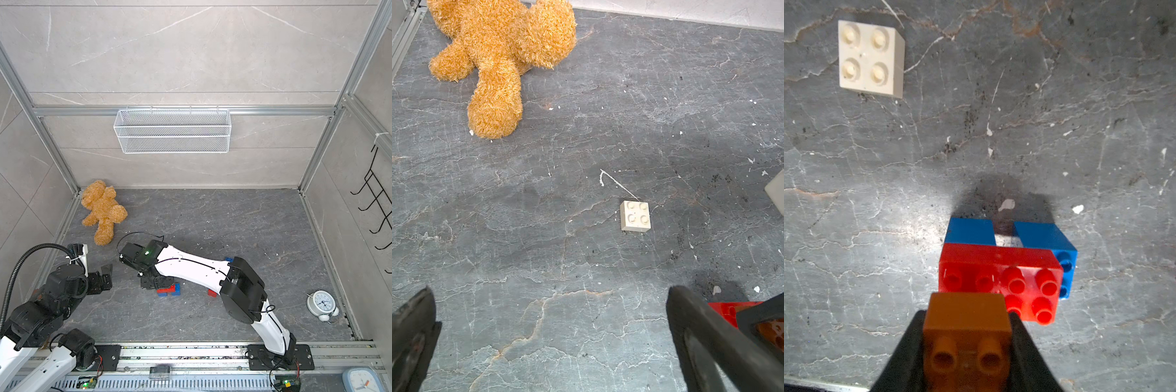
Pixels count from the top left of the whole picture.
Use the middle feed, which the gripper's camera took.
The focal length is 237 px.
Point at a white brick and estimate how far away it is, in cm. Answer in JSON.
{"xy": [635, 216], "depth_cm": 29.6}
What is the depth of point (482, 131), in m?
0.312
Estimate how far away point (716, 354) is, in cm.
6.7
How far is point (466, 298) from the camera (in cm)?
26.2
